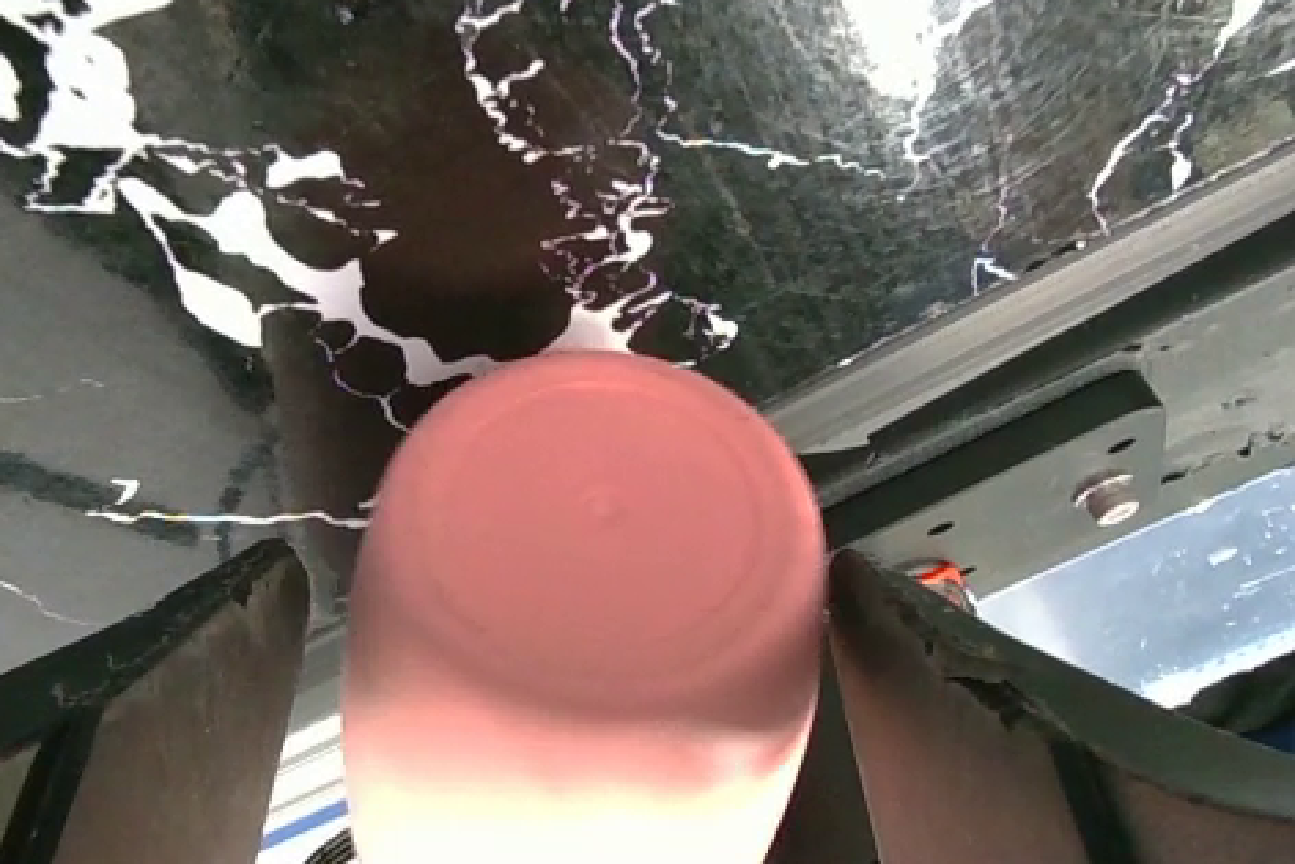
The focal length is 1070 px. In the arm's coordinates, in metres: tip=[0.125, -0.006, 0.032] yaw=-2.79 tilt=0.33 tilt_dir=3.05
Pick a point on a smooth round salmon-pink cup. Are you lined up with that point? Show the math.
Smooth round salmon-pink cup: at (585, 714)
Where the gripper would land: (523, 414)
Gap right in the picture ≈ -0.008 m, ignoring height (the point only appears right of the landing spot because of the viewpoint)
Gap up in the picture ≈ 0.031 m, ignoring height (the point only appears below the landing spot because of the viewpoint)
Picture right, in the arm's axes = (cos(yaw), sin(yaw)) = (cos(-2.79), sin(-2.79)) = (-0.939, -0.344)
Picture up, in the arm's axes = (-sin(yaw), cos(yaw)) = (0.344, -0.939)
Move = gap right * picture right + gap up * picture up = -0.008 * (-0.939, -0.344) + 0.031 * (0.344, -0.939) = (0.018, -0.026) m
Target = tip + move = (0.125, -0.006) + (0.018, -0.026) = (0.143, -0.032) m
Length of the move = sqrt(0.018^2 + (-0.026)^2) = 0.032 m
Lined up (within 0.02 m)? 0.032 >= 0.02, so no
